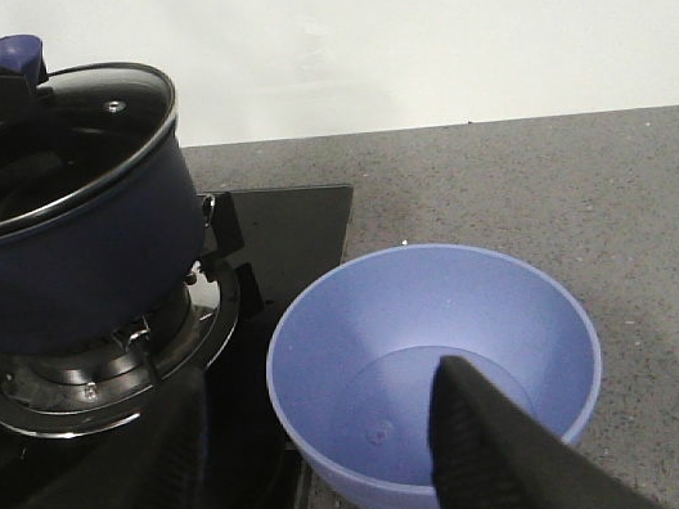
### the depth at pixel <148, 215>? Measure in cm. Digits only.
32.9

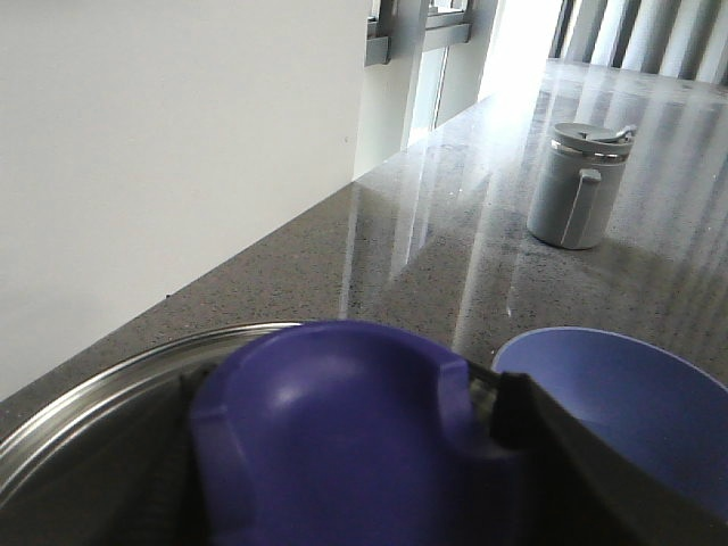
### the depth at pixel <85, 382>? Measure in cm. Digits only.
16.8

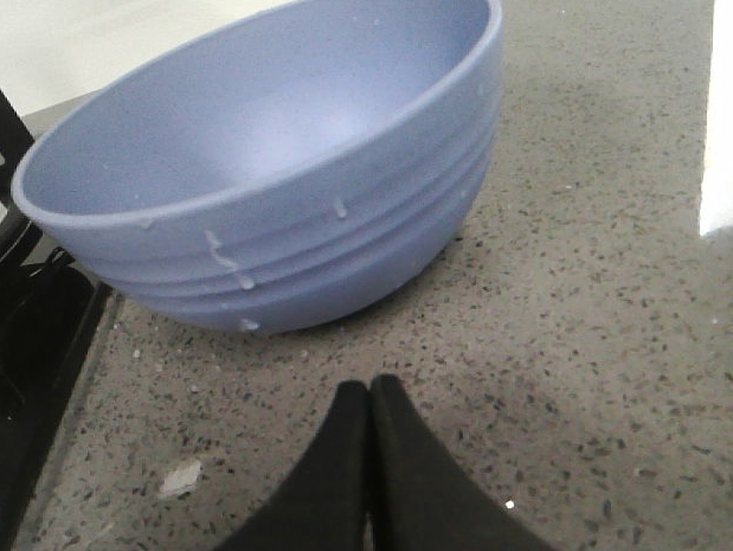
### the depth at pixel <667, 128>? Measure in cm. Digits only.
22.3

